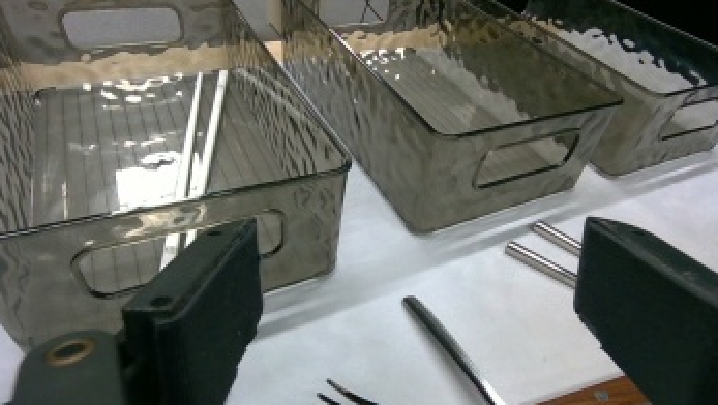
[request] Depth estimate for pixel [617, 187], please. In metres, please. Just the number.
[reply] 0.346
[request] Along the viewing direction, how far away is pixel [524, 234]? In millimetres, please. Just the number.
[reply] 295
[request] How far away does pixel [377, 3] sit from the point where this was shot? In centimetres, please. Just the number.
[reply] 45.4
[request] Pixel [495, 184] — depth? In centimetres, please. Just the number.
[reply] 28.2
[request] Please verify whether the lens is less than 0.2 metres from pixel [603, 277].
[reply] Yep.
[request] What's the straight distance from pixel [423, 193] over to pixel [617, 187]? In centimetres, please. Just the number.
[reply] 18.9
